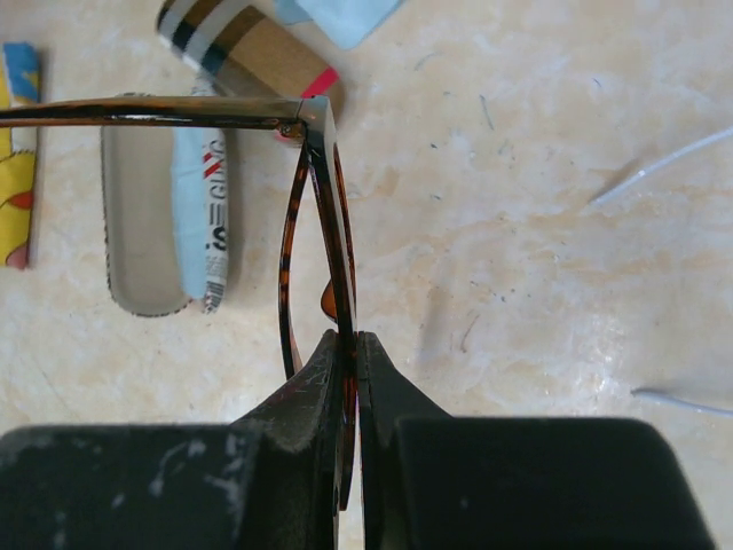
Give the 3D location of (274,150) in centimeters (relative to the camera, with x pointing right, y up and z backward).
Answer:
(-6.7, 9.4, -32.8)

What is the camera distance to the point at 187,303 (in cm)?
33.6

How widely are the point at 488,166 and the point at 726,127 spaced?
0.428 ft

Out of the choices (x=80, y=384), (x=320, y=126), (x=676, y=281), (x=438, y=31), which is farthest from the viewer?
(x=80, y=384)

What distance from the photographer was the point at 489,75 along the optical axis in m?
0.29

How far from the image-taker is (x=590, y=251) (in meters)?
0.27

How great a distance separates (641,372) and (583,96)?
0.552 ft

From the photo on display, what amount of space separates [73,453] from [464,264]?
0.27 m

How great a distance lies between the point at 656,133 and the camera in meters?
0.26

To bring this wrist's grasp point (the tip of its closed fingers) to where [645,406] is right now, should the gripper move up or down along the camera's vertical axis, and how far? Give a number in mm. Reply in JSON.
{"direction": "down", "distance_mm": 54}

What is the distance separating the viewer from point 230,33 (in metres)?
0.30

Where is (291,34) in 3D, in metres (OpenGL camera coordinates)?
(-0.049, 0.161, -0.294)

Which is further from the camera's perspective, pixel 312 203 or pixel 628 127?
pixel 312 203

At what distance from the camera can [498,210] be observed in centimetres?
28.3

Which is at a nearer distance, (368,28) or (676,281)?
(676,281)

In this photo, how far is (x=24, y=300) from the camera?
0.39 metres

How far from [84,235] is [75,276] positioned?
3.6cm

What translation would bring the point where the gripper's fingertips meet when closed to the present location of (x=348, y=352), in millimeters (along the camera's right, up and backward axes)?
(-1, 0, 27)

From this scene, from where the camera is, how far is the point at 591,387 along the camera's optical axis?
10.45 inches

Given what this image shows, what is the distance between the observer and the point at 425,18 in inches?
11.76

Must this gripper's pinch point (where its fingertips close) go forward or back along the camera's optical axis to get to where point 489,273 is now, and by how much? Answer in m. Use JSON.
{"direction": "forward", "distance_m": 0.135}

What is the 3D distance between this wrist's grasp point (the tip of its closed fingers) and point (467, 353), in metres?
0.16

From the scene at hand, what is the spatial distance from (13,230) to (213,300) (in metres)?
0.23

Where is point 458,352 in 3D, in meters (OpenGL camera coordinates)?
(0.059, -0.047, -0.288)

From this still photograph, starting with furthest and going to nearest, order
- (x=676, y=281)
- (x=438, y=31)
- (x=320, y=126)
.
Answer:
(x=438, y=31) → (x=676, y=281) → (x=320, y=126)

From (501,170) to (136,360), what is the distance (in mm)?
310

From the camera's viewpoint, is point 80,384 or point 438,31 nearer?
point 438,31
